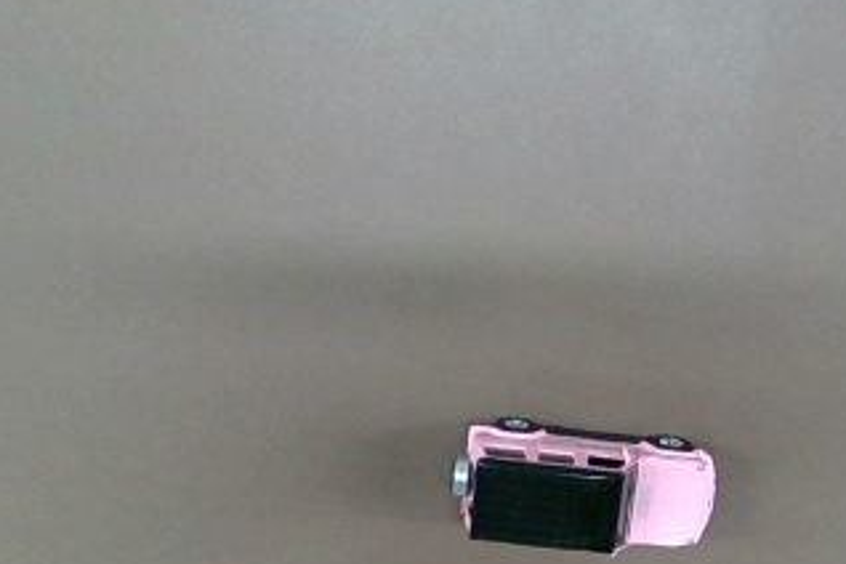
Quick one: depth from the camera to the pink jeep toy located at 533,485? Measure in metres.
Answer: 0.486 m.
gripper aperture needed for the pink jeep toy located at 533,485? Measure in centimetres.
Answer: Somewhere near 5.7 cm.
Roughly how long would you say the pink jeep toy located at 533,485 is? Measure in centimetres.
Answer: 12.8 cm, roughly.
